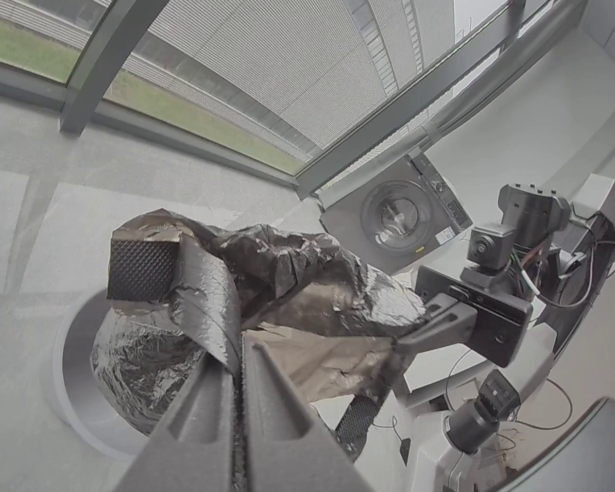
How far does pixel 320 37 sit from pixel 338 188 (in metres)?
1.264

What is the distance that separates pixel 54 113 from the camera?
0.454m

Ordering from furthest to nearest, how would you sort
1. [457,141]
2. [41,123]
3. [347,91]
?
1. [457,141]
2. [347,91]
3. [41,123]

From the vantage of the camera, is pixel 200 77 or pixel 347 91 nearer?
pixel 200 77

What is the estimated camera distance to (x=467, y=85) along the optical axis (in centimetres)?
162.4

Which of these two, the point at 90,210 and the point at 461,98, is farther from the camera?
the point at 461,98

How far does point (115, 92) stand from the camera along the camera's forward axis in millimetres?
578

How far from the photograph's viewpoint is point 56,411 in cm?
28.4

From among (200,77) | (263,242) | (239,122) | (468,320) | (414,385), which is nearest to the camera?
(263,242)

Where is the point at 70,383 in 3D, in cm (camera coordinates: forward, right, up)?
(18.2, -21.3, -14.7)

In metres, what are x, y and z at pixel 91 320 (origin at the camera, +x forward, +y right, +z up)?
(0.225, -0.222, -0.092)

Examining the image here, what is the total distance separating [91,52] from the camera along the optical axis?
1.296 feet

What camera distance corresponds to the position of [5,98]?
320mm

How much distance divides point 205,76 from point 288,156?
84.2 centimetres

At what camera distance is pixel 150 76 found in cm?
60.3

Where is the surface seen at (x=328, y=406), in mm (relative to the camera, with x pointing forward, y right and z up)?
(966, 102, -598)

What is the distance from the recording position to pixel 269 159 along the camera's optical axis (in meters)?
1.453

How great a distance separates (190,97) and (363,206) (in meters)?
1.330

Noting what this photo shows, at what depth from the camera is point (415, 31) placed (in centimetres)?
105.2

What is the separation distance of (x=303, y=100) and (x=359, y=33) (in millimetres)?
387

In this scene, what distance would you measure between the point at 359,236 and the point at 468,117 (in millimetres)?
1191

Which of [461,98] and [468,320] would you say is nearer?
[468,320]

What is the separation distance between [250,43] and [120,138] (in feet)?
1.749
